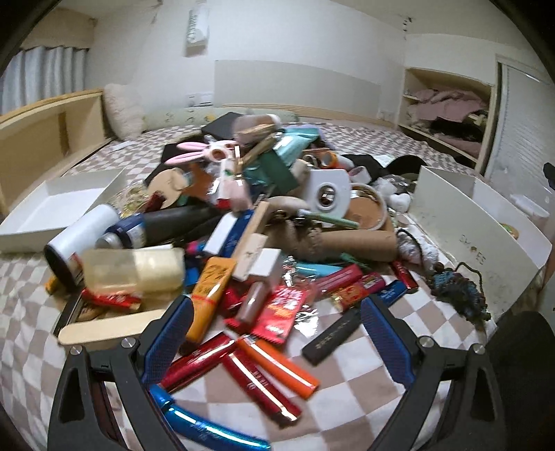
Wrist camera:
Question: For this image, determine the depth of the spot at (415,159). Answer in cm. A rough figure will do.
Answer: 42 cm or so.

Question: For this image, determine the depth of the spot at (352,122). Answer in cm. A rough figure will do.
Answer: 123 cm or so.

Question: For this image, determine the depth of the spot at (217,213). Answer in cm. A rough figure will do.
Answer: 28 cm or so.

Question: For this image, determine the depth of the spot at (442,308). Answer in cm. A rough figure will do.
Answer: 20 cm or so.

Question: For this image, determine the depth of the spot at (346,297). Answer in cm. A rough figure will do.
Answer: 21 cm or so.

Question: For this image, determine the depth of the spot at (105,194). Answer in cm. A rough figure will do.
Answer: 31 cm or so.

Question: How far is the spot at (400,122) from me, looking through this camera (cm)? A rough figure will do.
Answer: 132 cm from the camera.

